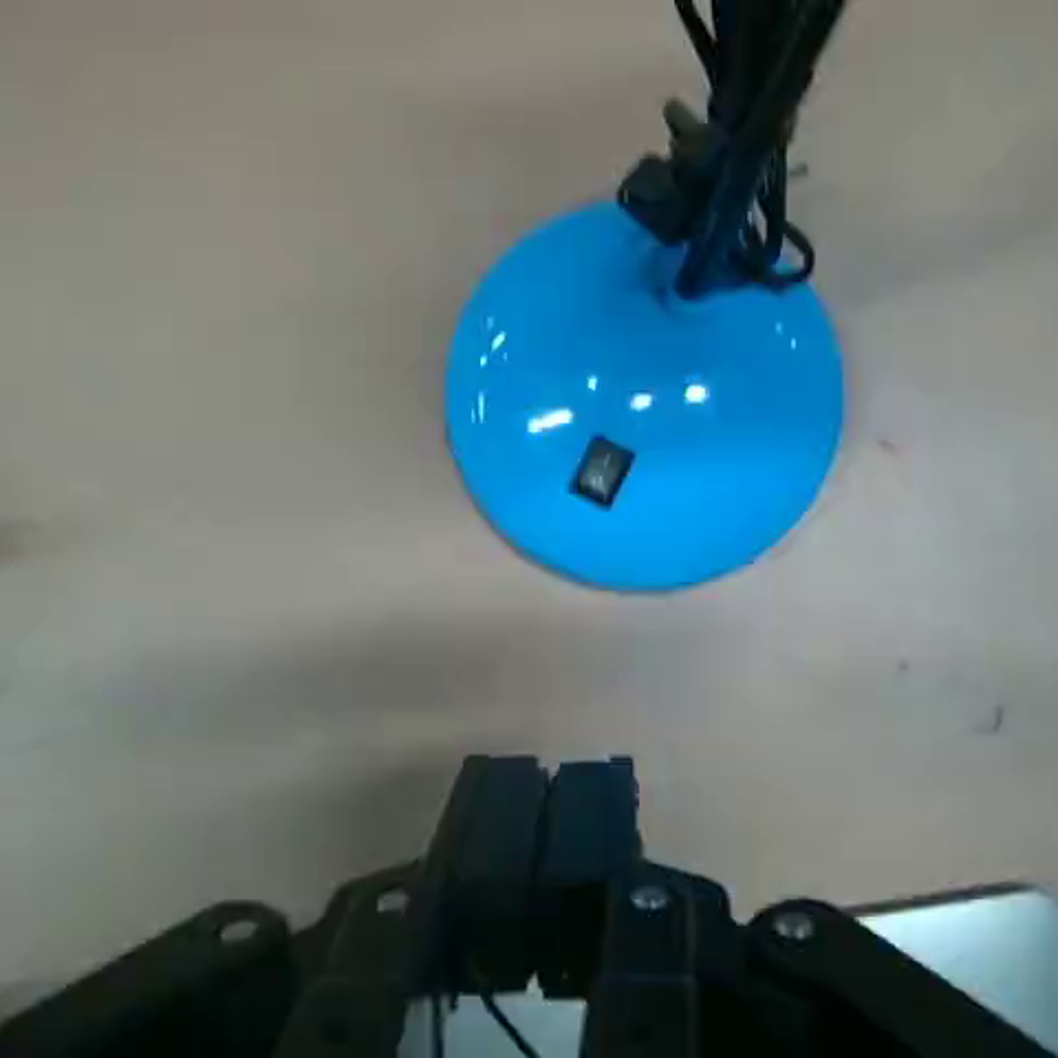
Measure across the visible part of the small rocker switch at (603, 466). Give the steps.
Real span ≈ 1.9 cm
Endpoints: (588, 499), (615, 444)
Span in the image = √((615 - 588)² + (499 - 444)²) = 61 px
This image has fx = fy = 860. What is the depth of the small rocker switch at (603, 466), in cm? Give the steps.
Distance = focal length · real span / span in the image = 860 · 1.9 / 61 = 26.8 cm
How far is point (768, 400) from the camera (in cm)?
29.6
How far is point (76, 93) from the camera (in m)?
0.315
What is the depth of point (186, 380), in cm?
30.6
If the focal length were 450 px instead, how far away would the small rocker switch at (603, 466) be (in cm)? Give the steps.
Distance = focal length · real span / span in the image = 450 · 1.9 / 61 = 14.0 cm
